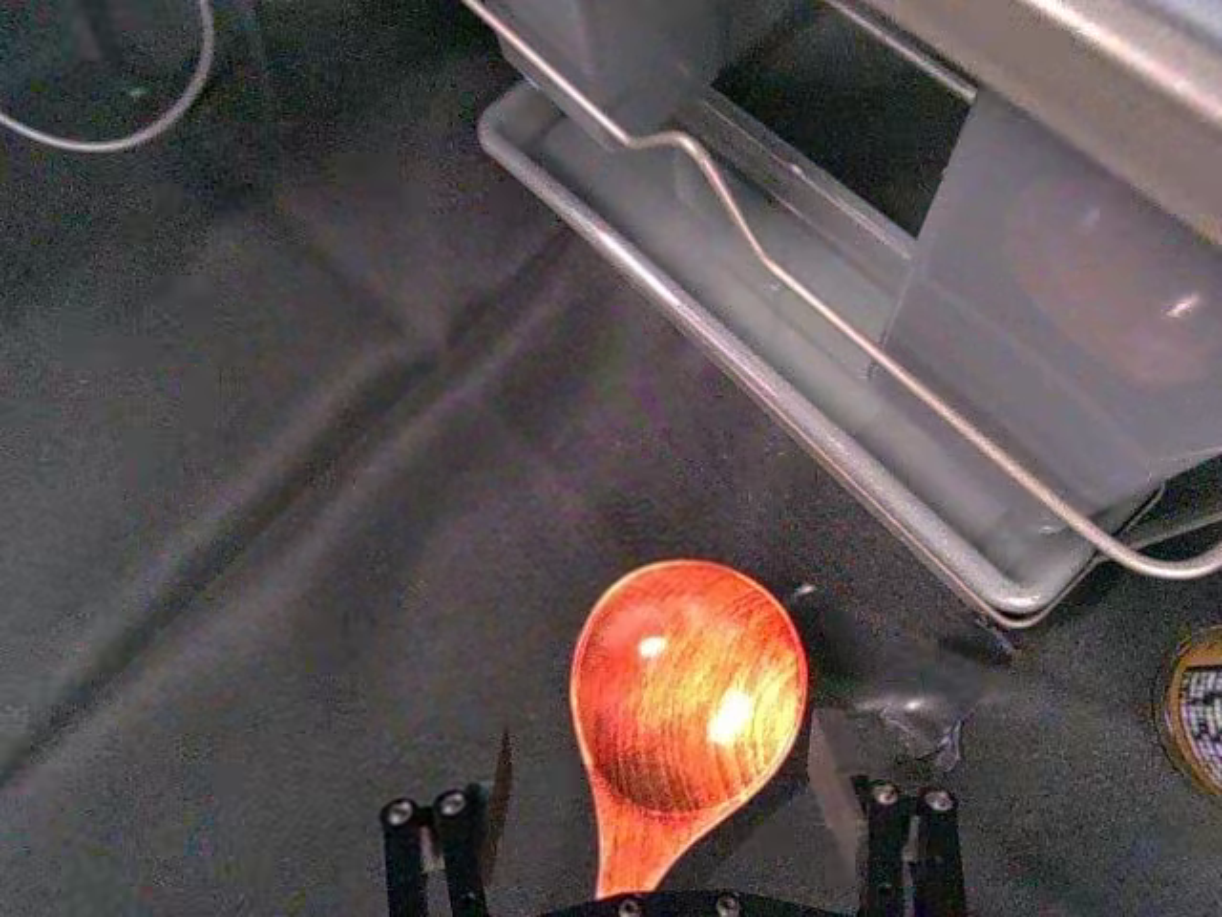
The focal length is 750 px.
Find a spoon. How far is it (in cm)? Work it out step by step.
Location: (690, 660)
Endpoints: (672, 563), (708, 830)
Apparent size = sqrt((708 - 672)^2 + (830 - 563)^2) = 269 px
True size ≈ 7.0 cm
Distance = focal length * true size / apparent size = 750 * 7.0 / 269 = 19.5 cm
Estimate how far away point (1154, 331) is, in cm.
10.6
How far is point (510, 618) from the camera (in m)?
0.234
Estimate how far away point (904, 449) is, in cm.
21.4
